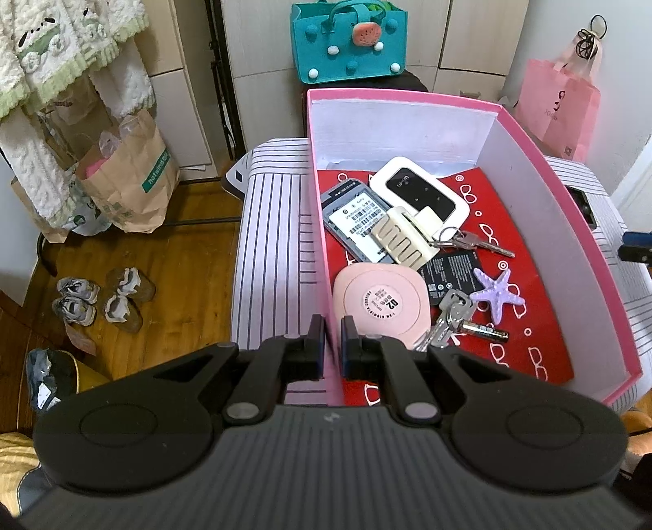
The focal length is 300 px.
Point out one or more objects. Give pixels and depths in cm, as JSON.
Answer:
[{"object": "pink disc", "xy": [381, 299], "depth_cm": 21.5}, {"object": "purple starfish", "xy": [494, 294], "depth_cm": 22.5}, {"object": "white router", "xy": [419, 191], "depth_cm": 28.8}, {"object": "pink box", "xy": [522, 138], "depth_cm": 23.7}, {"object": "striped worktop", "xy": [273, 244], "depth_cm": 27.8}, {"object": "cream clip", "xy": [401, 239], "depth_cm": 23.8}]

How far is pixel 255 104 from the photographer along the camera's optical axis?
90.6 centimetres

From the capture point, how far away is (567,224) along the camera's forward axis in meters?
0.19

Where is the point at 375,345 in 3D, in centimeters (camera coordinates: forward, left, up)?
(9.6, -1.5, -3.1)

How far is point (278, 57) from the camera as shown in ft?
2.54

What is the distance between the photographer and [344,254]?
26.9 cm

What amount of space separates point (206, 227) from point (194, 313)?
35.2 cm

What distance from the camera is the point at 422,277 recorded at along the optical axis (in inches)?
9.91

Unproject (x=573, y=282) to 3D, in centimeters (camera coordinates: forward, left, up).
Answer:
(18.8, -19.9, -2.6)

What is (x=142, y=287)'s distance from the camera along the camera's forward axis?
3.013 ft

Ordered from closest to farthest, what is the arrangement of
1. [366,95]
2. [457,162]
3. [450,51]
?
[366,95], [457,162], [450,51]

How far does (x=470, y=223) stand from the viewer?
28.2 cm

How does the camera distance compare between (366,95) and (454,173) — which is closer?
(366,95)

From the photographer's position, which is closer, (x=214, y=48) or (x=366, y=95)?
(x=366, y=95)

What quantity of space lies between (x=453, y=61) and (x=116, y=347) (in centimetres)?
157.4

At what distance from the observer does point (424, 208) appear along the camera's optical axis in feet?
0.85

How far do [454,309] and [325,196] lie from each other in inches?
6.04

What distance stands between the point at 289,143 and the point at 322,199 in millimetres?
126
